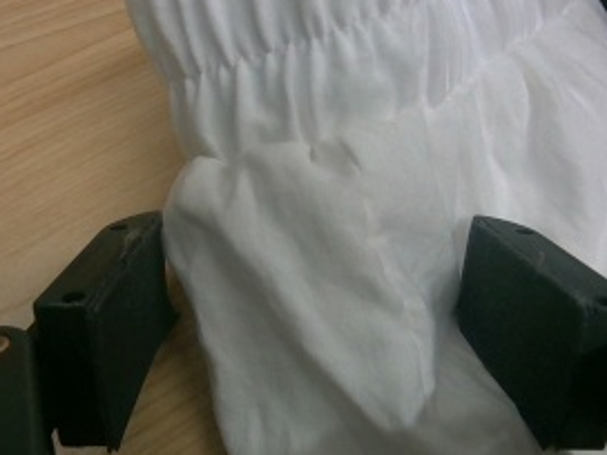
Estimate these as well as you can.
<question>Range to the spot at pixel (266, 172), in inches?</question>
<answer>About 4.0 inches.</answer>
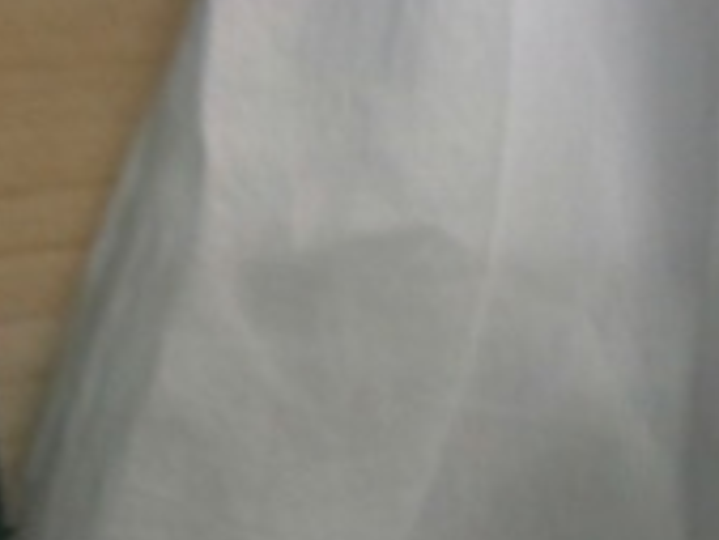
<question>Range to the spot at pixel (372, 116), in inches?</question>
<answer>About 5.2 inches.</answer>
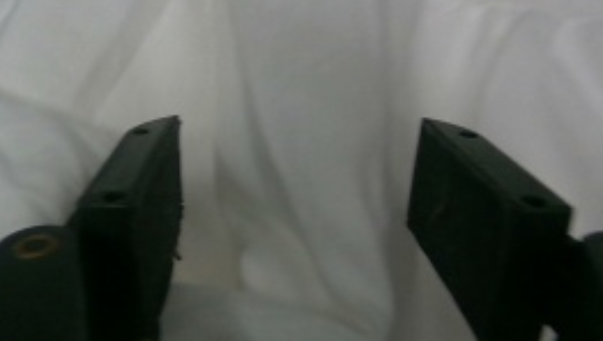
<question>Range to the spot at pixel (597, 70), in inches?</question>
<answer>About 6.4 inches.</answer>
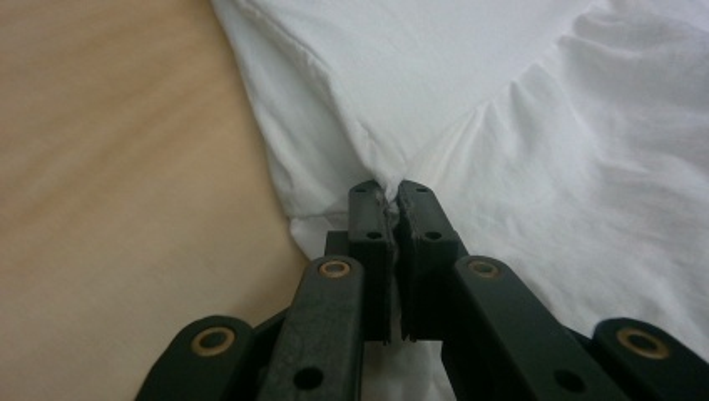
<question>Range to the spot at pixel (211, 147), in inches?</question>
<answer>About 4.9 inches.</answer>
